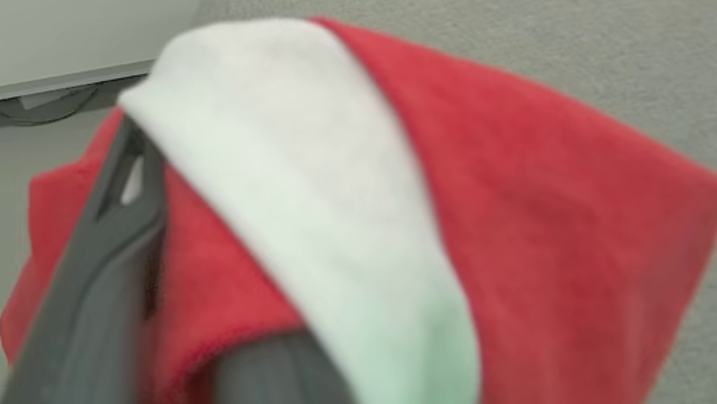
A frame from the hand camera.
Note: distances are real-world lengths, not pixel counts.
dist point (7, 136) to point (101, 39)? approx. 7.6 in
What's the range from the camera to point (20, 102)? approx. 34.0 in
Need depth of point (101, 39) from the camera. approx. 31.1 in
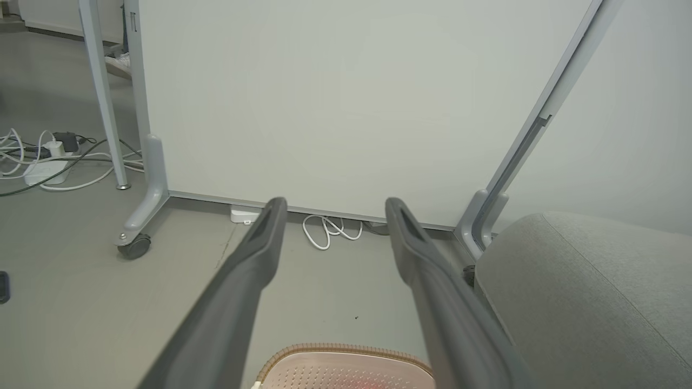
dist point (397, 122) to the basket located at (346, 351)? approx. 20.7 in
What's the range from the camera to the seat located at (584, 292)? approx. 16.4 in
Need depth of point (374, 155) from the camera. approx. 28.9 in
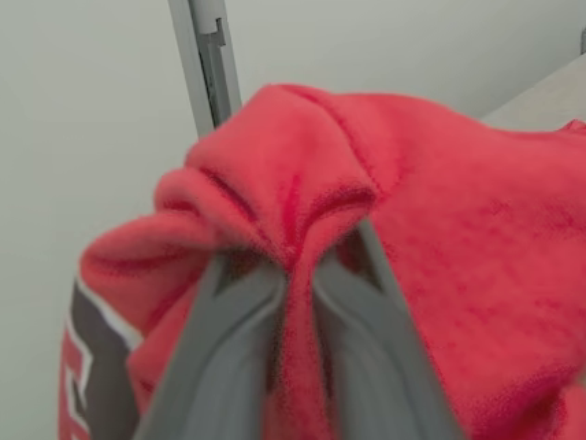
dist point (425, 21) to point (84, 137)? approx. 24.0 in
What's the range from the camera to point (84, 137)? approx. 27.3 in
Need depth of point (289, 145) from the camera. approx. 3.6 in
